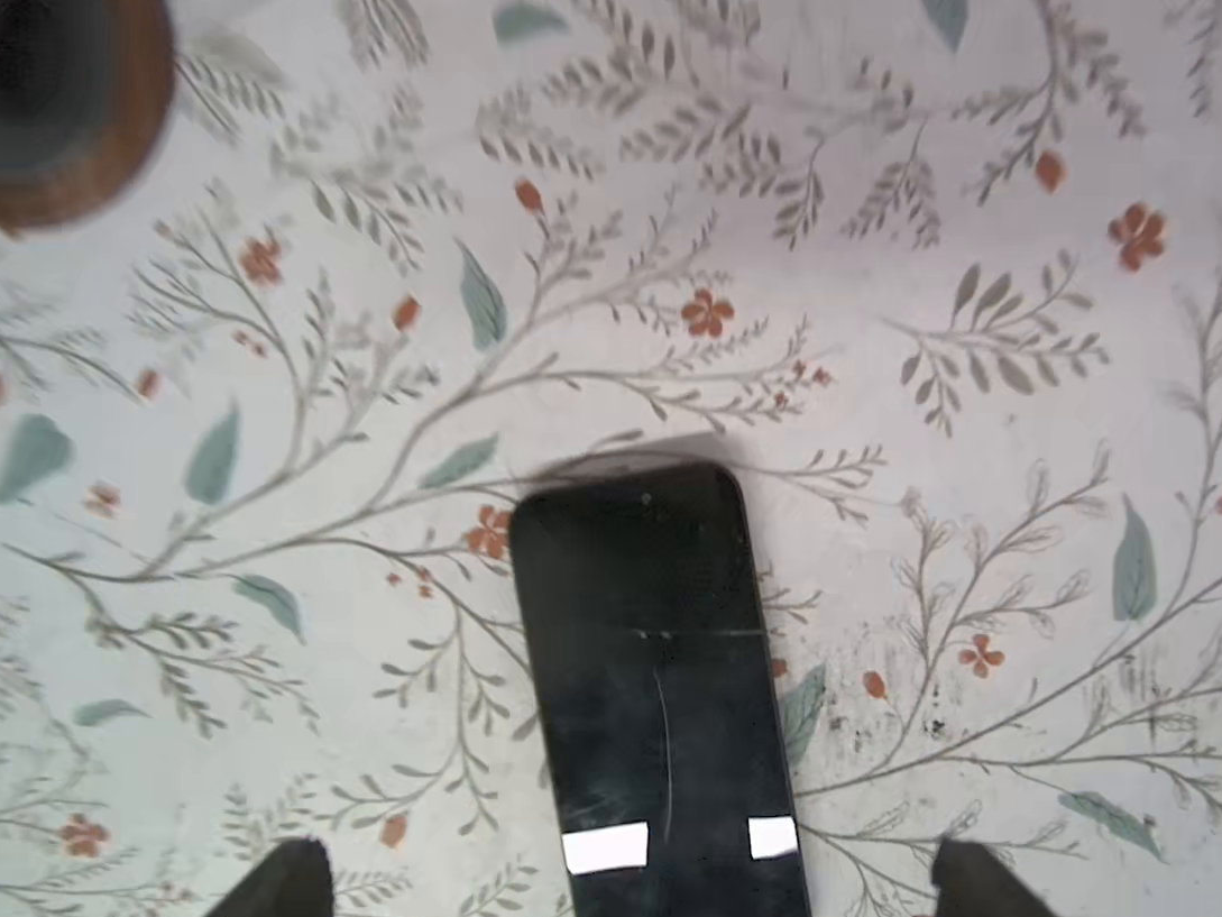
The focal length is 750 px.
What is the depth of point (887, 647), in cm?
22.9
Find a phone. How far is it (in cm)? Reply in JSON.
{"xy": [644, 627], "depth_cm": 22.1}
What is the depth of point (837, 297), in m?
0.226
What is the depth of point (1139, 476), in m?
0.224
